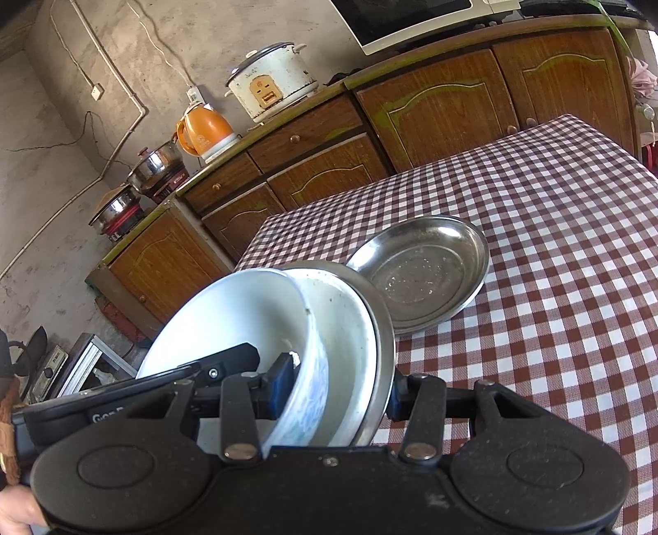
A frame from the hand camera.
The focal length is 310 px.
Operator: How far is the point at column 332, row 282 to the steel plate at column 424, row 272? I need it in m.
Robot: 0.284
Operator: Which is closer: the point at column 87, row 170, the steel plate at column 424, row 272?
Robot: steel plate at column 424, row 272
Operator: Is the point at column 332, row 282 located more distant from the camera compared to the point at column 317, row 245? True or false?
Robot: false
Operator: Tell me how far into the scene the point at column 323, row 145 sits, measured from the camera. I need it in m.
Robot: 0.803
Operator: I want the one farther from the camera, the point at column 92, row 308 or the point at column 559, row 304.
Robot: point at column 92, row 308
